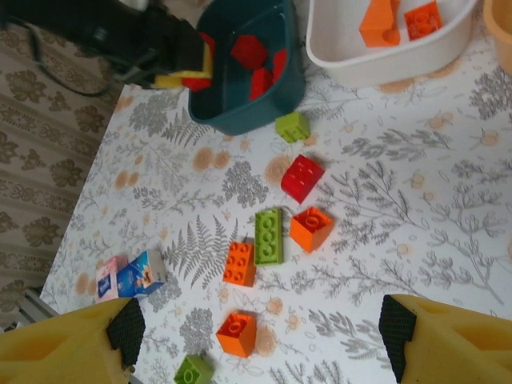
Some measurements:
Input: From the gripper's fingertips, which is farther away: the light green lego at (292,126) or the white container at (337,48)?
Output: the white container
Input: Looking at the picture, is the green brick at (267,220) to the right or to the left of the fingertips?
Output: right
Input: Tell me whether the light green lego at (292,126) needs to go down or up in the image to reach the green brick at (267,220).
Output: down
